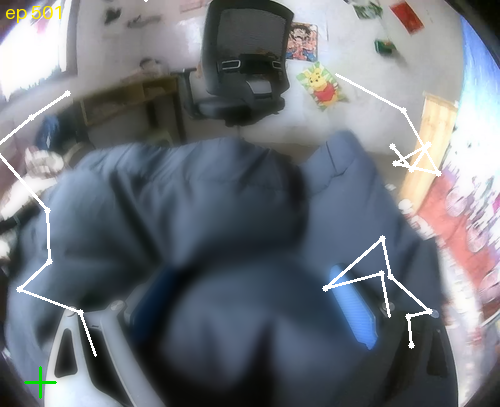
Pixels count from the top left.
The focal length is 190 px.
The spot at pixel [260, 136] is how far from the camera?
5.4 feet
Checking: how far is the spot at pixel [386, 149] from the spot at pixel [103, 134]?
8.1 feet
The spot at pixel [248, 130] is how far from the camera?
5.4 feet
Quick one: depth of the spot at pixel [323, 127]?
5.0 feet
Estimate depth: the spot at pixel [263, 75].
2.3 feet
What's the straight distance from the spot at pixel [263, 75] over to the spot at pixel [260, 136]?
3.1 feet
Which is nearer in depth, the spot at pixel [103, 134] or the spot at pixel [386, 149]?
the spot at pixel [103, 134]
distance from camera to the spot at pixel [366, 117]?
4.5 feet
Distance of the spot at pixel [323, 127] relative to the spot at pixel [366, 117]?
1.5 feet
